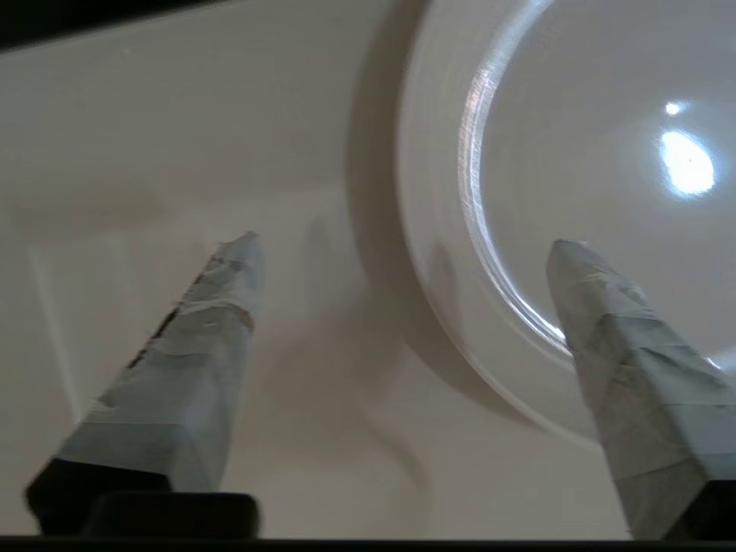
Operator: What's the range from the camera to the plate @ (x=641, y=192)?
Robot: 0.175 m.
Operator: What depth does the camera see the spot at pixel (x=198, y=58) at?
Robot: 0.168 m.
Operator: Find the depth of the spot at pixel (x=661, y=87).
Robot: 0.169 m.
